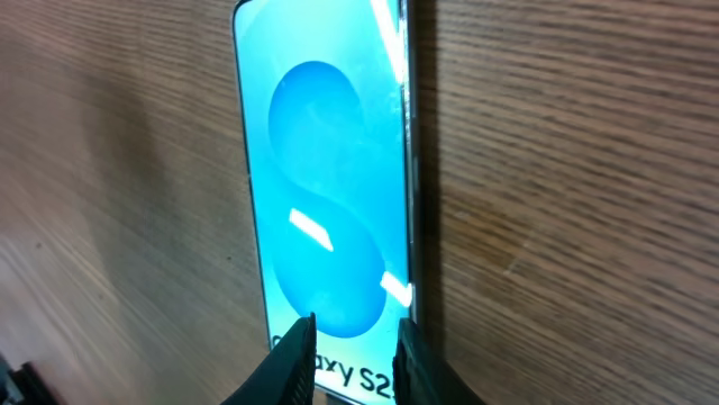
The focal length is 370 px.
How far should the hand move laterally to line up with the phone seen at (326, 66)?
0.9 cm left
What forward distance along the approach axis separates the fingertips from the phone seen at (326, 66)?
Around 4.3 cm
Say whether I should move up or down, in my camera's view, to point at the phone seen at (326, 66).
Up
